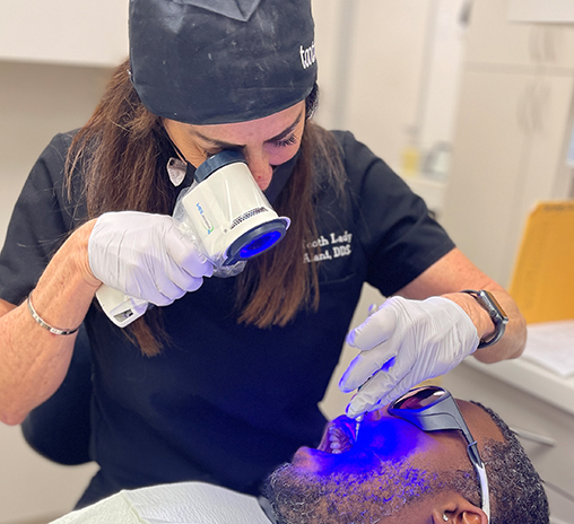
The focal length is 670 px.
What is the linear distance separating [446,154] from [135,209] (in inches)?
83.5

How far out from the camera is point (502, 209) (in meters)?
2.32

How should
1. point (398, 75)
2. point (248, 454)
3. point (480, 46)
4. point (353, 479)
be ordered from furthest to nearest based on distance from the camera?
1. point (480, 46)
2. point (398, 75)
3. point (248, 454)
4. point (353, 479)

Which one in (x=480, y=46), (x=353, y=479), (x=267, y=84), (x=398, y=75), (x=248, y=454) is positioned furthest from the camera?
(x=480, y=46)

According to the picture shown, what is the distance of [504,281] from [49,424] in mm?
1580

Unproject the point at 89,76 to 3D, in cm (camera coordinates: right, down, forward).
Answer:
(-61, -57, 207)

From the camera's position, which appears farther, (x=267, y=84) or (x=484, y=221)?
(x=484, y=221)

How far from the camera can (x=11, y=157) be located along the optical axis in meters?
1.90

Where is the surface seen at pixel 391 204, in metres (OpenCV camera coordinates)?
(0.19, -0.10, 1.19)

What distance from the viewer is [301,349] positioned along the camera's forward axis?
1.15 m

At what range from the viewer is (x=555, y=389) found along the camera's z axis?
1.44 metres

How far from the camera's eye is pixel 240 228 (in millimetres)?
764

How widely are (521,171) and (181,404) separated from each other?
5.30 ft

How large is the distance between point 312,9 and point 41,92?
4.57ft

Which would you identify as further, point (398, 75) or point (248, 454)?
point (398, 75)

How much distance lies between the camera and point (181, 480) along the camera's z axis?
45.4 inches

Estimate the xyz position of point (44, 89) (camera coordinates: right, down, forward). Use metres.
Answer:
(-0.72, -0.51, 2.00)

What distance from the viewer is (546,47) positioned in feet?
7.05

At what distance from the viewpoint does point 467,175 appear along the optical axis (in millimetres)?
2428

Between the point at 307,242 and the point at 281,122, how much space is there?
1.04ft

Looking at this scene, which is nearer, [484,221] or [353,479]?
[353,479]

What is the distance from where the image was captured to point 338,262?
3.80ft

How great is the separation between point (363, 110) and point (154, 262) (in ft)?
1.87
